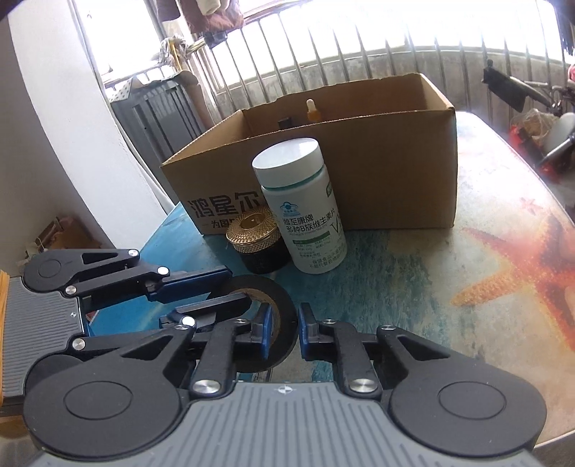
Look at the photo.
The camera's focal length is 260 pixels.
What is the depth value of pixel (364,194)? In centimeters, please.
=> 23.1
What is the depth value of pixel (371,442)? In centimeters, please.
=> 4.1
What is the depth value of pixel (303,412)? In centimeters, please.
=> 5.0
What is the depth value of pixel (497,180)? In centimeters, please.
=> 24.2
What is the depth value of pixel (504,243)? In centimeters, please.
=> 18.1
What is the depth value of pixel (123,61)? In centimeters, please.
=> 134.9
